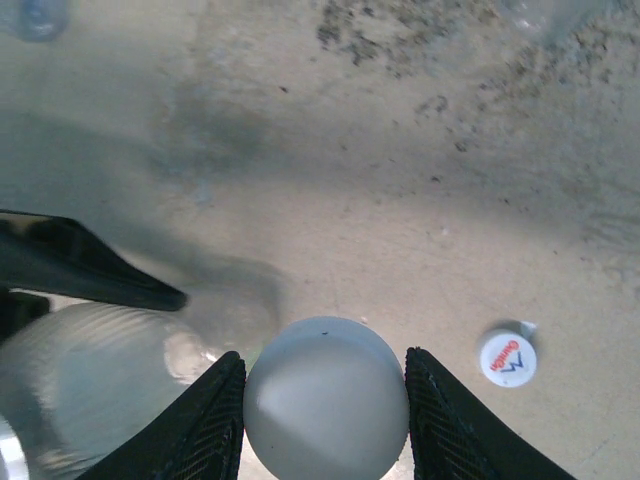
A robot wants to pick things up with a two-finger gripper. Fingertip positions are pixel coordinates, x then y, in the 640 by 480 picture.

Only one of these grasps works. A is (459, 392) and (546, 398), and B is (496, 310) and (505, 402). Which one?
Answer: B

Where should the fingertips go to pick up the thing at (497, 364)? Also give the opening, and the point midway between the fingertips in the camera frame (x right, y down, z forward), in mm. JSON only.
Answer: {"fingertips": [[475, 391], [529, 320]], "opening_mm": 53, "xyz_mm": [109, 71, 233]}

